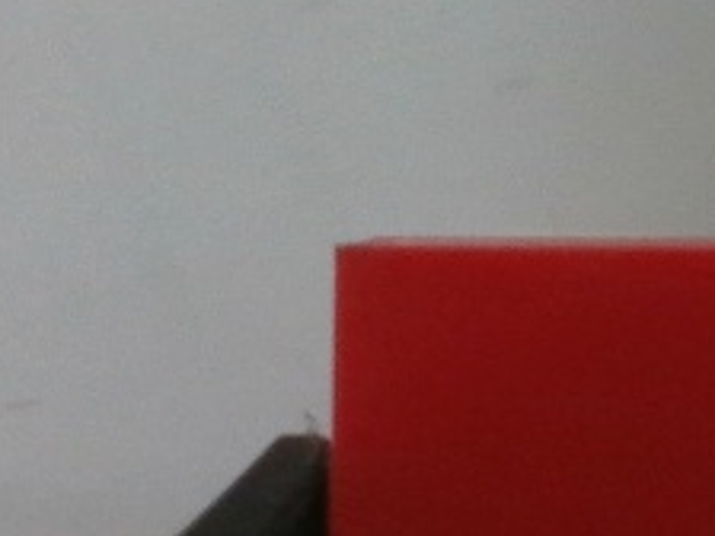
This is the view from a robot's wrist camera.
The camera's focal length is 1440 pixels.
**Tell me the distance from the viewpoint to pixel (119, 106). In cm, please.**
21.9 cm

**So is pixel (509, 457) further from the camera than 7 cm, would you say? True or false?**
true

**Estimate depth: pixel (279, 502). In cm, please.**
10.5 cm

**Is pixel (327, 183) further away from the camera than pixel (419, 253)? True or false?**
true

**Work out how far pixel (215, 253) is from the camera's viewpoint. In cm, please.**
21.8 cm

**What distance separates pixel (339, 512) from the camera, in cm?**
11.1 cm

